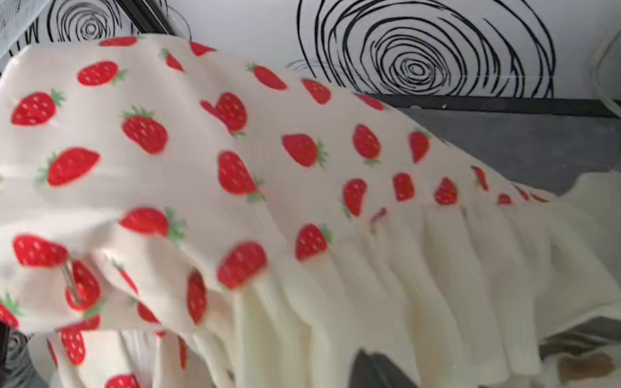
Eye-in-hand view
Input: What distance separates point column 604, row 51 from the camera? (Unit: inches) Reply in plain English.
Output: 22.3 in or so.
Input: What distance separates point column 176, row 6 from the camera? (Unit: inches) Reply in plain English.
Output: 31.4 in or so.
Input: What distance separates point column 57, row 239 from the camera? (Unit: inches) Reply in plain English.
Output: 5.5 in or so.
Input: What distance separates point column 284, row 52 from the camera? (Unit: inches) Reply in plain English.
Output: 30.5 in or so.
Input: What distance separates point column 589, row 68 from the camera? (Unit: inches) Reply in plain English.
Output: 23.2 in or so.
